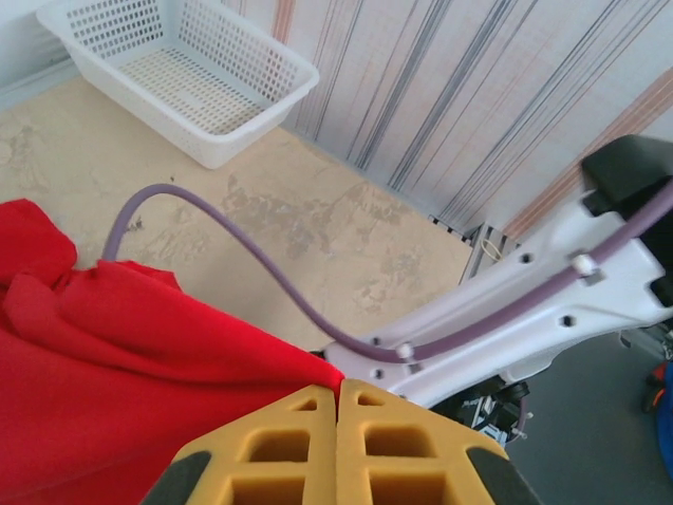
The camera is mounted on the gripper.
The nearer to the camera, of point (394,471) and the white lattice basket @ (275,108), is point (394,471).
The nearer to the camera, of point (653,301) and point (149,110), is point (653,301).
The nearer to the camera, of point (293,155) and point (136,260), is point (136,260).
The nearer to the camera, of point (147,264) and point (379,72), is point (147,264).
